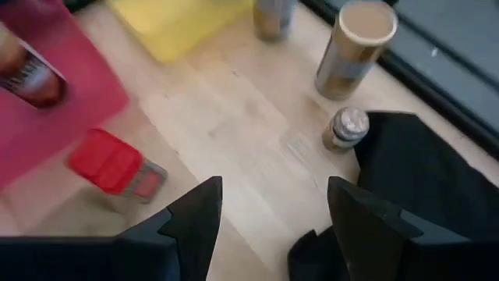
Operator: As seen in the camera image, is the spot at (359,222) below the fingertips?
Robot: Yep
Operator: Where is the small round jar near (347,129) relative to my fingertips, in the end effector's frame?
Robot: Right 9.2 centimeters, down 2.7 centimeters and forward 16.4 centimeters
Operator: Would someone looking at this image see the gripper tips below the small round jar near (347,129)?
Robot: Yep
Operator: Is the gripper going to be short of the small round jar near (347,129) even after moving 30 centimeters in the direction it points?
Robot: Nope
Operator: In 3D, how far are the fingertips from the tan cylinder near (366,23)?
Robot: Approximately 22.6 centimeters
